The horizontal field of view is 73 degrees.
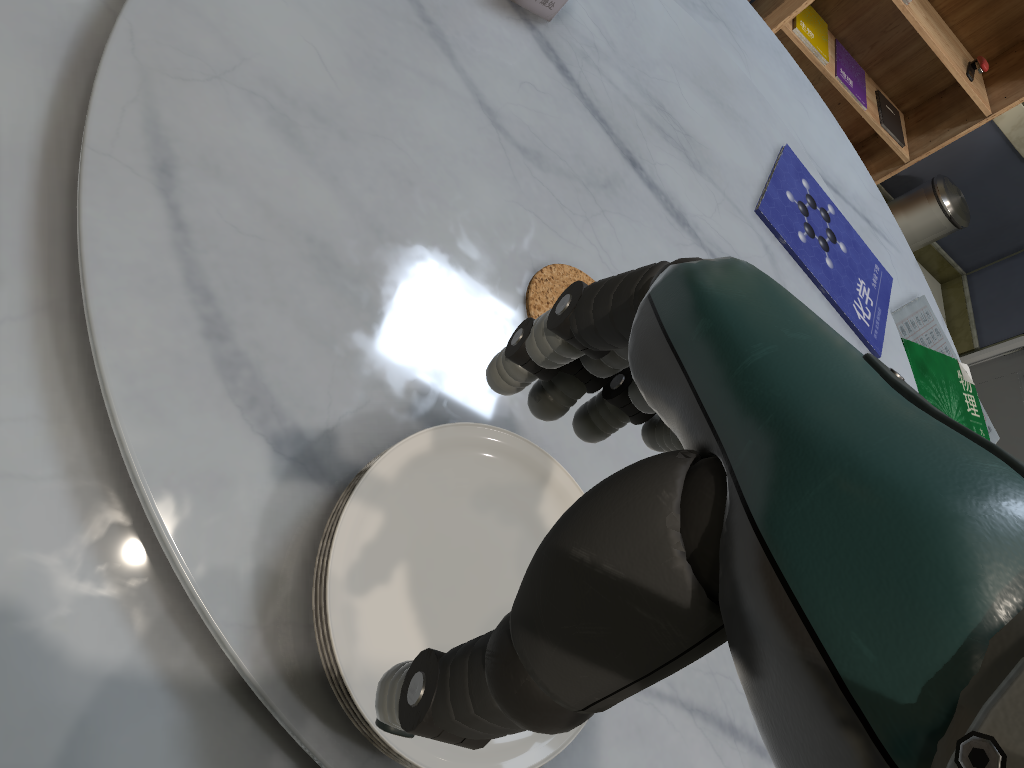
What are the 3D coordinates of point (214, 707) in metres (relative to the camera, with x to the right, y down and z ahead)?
(-0.154, 0.167, 0.357)

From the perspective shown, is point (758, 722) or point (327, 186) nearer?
point (758, 722)

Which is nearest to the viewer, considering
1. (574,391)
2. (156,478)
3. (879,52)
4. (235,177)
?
(574,391)

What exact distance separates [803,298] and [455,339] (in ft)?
1.724

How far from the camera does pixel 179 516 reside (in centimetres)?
35.2

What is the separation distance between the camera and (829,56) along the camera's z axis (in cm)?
251.2

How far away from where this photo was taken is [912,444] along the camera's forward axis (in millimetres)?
81

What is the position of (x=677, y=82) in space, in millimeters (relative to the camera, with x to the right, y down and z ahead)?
(201, -365, 837)

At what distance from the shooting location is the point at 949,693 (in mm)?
63

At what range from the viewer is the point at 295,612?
369 mm

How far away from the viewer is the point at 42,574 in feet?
1.095

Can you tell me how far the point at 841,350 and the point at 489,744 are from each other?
1.122ft

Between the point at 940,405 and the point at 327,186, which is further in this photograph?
the point at 940,405

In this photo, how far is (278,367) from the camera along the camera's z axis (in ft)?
1.348

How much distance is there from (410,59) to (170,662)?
474 millimetres

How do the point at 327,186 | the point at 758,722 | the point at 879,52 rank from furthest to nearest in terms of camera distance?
the point at 879,52 > the point at 327,186 > the point at 758,722

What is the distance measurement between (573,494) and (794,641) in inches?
15.47

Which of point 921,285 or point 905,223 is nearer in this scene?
point 921,285

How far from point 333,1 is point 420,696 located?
554 mm

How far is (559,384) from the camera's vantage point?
0.217 metres

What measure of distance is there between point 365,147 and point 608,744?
0.450m

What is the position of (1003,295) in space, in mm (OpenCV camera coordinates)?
(2275, -410, 3196)

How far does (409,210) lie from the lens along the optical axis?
514 millimetres
